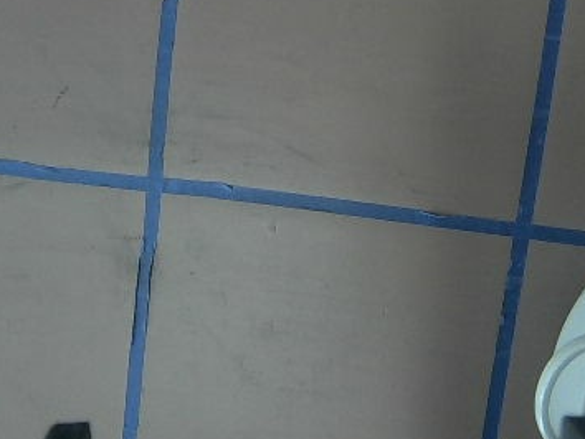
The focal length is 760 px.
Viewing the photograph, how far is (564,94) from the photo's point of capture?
1.550ft

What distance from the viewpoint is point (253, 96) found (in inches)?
19.23

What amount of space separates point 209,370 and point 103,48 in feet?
0.745

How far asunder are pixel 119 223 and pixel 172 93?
0.313ft

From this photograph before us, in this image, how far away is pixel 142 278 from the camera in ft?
1.698

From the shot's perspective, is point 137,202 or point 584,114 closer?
point 584,114

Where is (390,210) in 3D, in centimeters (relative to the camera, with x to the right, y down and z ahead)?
(6.3, -0.6, 49.5)

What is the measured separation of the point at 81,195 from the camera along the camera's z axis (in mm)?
511

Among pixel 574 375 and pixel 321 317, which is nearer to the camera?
pixel 574 375

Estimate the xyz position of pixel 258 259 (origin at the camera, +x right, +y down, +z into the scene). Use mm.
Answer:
(-23, 27, 508)

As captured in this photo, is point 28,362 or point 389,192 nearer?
point 389,192

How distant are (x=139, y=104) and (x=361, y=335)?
0.691ft

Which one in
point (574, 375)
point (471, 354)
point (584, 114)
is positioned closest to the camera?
point (574, 375)

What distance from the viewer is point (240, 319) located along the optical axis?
1.695 ft

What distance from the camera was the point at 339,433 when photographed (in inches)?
20.69

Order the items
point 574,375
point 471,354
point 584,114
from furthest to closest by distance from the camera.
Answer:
point 471,354, point 584,114, point 574,375

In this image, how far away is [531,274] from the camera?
0.495 metres

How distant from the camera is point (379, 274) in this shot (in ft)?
1.651

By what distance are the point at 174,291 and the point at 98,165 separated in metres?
0.099

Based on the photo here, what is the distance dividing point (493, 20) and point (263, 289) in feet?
0.740

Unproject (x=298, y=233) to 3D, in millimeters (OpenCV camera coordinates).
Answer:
(4, 9, 503)

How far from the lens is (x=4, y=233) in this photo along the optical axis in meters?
0.521

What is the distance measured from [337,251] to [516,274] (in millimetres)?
114
